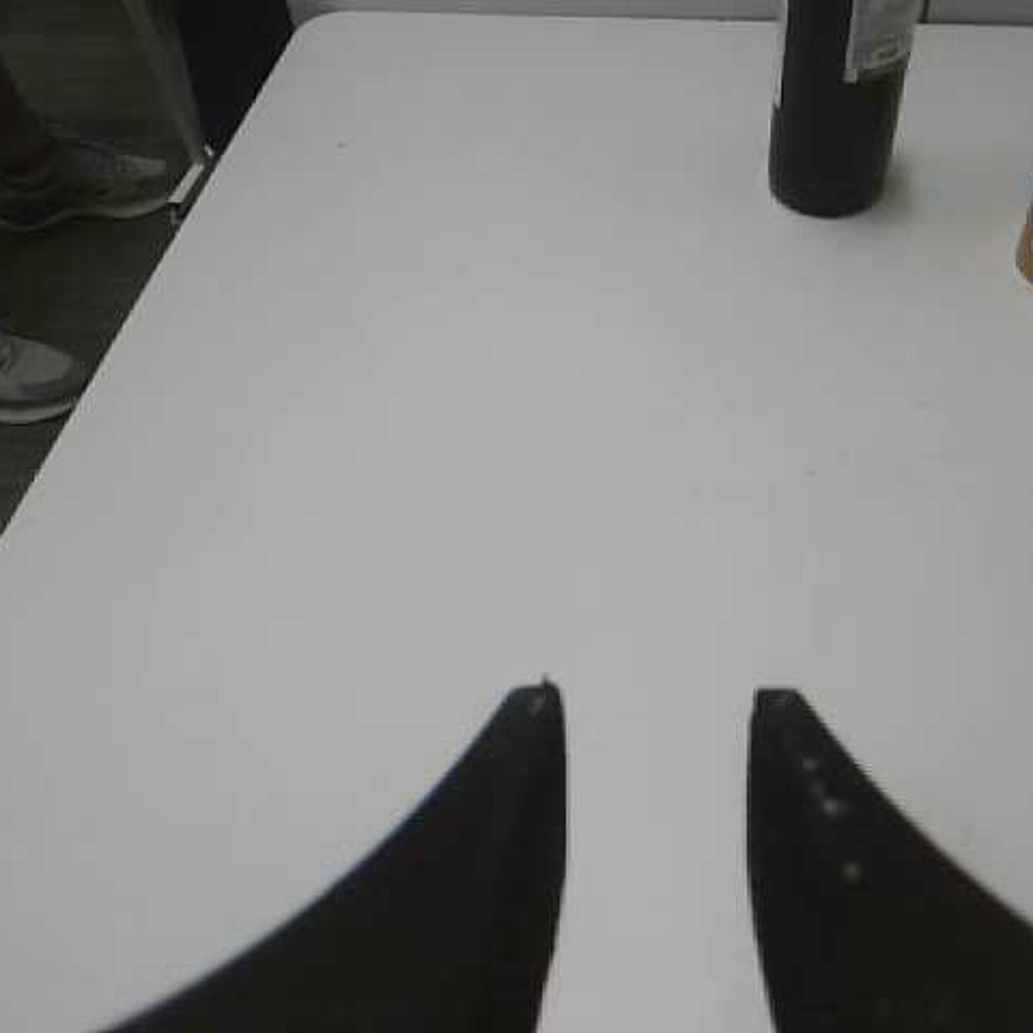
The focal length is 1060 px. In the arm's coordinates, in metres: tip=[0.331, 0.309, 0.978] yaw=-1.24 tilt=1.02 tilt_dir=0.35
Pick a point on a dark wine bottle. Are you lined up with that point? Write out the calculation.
Dark wine bottle: at (844, 110)
Where the gripper would land if lowered straight down: below the image
Offset right in the image: about 0.084 m
Offset up in the image: about 0.374 m
Image right, in the arm's axes = (cos(yaw), sin(yaw)) = (cos(-1.24), sin(-1.24)) = (0.325, -0.946)
Image up, in the arm's axes = (-sin(yaw), cos(yaw)) = (0.946, 0.325)
Move = offset right * image right + offset up * image up = 0.084 * (0.325, -0.946) + 0.374 * (0.946, 0.325) = (0.381, 0.042) m
New position = tip + move = (0.331, 0.309) + (0.381, 0.042) = (0.712, 0.351) m
Length of the move = sqrt(0.381^2 + 0.042^2) = 0.383 m
Lined up (within 0.02 m)? 0.383 >= 0.02, so no
